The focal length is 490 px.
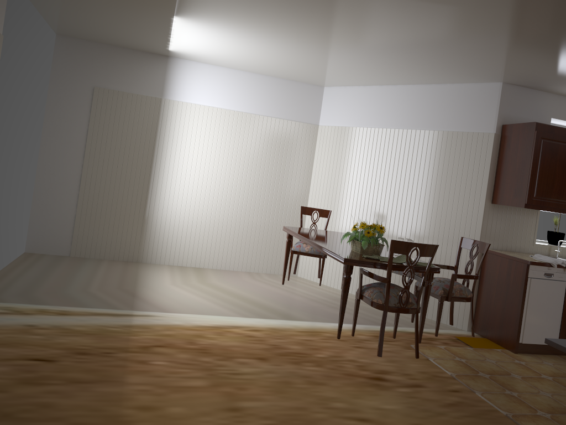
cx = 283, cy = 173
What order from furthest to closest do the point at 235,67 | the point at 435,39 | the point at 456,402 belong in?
the point at 235,67
the point at 435,39
the point at 456,402

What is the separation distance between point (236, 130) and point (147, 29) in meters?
1.72

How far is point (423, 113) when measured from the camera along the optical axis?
531 centimetres

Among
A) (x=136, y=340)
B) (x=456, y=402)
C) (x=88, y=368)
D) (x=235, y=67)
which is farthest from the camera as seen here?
(x=235, y=67)

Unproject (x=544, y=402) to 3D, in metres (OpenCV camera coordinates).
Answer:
(1.73, 1.51, 3.23)

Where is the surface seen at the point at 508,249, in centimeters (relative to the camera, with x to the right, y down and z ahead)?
(224, 76, 486)

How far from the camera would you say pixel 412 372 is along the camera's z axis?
3449 mm

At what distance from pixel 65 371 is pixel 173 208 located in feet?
10.4

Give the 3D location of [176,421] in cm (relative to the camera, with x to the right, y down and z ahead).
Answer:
(-52, 120, 236)

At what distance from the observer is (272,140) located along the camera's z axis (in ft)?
20.1

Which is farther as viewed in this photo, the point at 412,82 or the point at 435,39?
the point at 412,82

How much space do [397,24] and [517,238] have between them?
2.66 m

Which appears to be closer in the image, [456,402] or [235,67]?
[456,402]

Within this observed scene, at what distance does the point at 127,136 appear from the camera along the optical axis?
567cm

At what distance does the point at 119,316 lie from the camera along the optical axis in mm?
3762

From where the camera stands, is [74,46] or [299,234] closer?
[299,234]

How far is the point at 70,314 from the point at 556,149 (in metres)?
4.32

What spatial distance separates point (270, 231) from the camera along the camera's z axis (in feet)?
20.2

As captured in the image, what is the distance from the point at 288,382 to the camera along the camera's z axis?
2990 mm

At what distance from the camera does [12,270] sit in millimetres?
4615

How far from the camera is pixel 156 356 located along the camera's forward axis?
3.10 metres

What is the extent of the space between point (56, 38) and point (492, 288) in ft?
17.2

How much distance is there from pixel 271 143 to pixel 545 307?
11.2 feet
